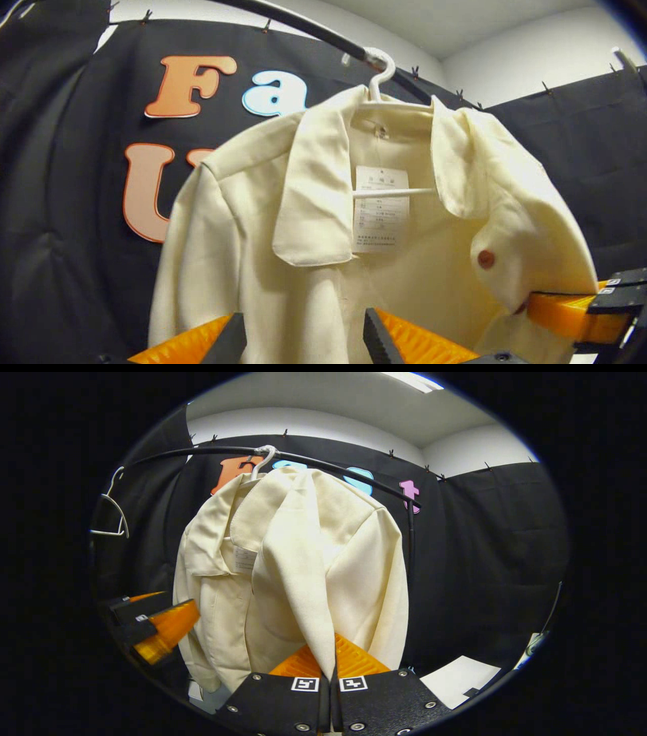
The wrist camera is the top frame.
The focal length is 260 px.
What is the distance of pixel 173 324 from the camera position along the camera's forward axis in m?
0.185

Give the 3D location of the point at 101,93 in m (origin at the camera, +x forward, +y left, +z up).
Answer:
(0.587, 0.763, 0.375)

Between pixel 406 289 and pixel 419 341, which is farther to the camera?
pixel 406 289

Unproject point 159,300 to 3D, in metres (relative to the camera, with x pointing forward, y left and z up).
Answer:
(0.194, 0.166, -0.136)

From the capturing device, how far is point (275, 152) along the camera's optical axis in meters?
0.244

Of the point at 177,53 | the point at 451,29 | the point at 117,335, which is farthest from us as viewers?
the point at 451,29

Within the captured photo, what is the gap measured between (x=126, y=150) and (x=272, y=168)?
2.192 feet

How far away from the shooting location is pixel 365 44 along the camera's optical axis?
5.688 feet

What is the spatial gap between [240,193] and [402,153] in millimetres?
162

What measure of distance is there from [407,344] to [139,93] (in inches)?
38.06

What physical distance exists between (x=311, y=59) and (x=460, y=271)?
3.201 feet

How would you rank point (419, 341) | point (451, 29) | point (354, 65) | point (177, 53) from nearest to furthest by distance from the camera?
1. point (419, 341)
2. point (177, 53)
3. point (354, 65)
4. point (451, 29)

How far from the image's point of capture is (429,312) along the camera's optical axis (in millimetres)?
205

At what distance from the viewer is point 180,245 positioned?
0.221m

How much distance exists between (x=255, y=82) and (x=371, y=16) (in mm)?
1782

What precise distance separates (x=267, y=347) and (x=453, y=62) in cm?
292.5

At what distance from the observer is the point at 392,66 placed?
257mm

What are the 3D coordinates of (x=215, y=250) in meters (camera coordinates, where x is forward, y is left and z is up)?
(0.210, 0.098, -0.071)

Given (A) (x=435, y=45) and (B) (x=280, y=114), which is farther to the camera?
(A) (x=435, y=45)

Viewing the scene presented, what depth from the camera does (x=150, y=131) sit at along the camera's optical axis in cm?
64.9

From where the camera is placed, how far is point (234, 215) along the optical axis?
220 mm

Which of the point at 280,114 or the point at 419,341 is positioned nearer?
the point at 419,341

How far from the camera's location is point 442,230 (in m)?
0.228
